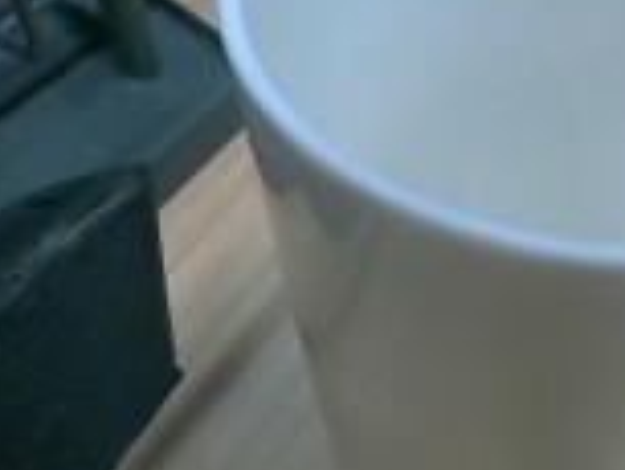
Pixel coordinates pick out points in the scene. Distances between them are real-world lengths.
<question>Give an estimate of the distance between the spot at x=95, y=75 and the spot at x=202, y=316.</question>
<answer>~5.8cm</answer>
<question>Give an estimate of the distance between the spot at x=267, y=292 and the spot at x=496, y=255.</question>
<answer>~12.2cm</answer>
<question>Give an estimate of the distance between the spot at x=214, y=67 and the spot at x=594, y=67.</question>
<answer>~10.0cm</answer>
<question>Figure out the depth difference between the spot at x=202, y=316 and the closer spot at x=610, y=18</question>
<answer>~6.2cm</answer>
